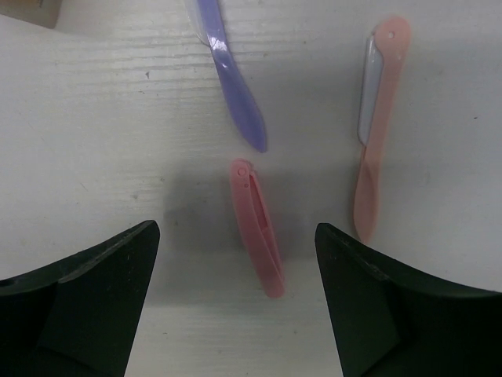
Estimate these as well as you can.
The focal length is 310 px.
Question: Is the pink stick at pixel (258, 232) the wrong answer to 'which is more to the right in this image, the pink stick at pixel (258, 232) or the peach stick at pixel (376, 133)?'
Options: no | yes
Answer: yes

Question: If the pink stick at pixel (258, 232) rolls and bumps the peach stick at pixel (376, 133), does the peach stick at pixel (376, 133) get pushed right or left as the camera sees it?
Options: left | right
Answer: right

